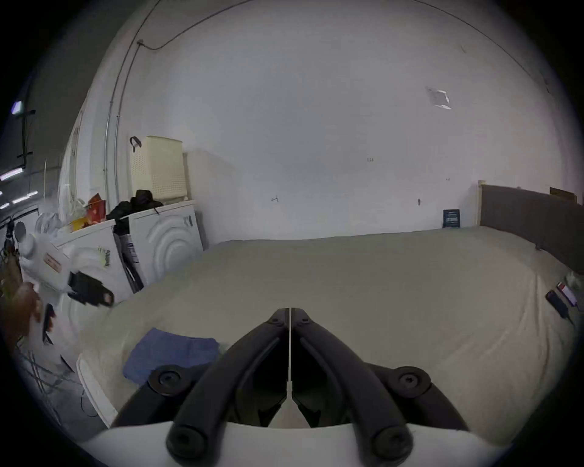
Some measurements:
- At what distance from the camera does the spot at [357, 292] appear? Tell me briefly.
- I'd estimate 462 mm.
- How far are the spot at [160, 119] and the spot at [287, 116] from each other? Tell me briefly.
- It comes to 1282 mm.
- So how far is the spot at [357, 292] from the spot at [389, 248]? Tell me briefly.
- 402 mm or so.
- camera to the spot at [389, 248] distance pls
Tell me briefly.
- Roughly 741 mm.
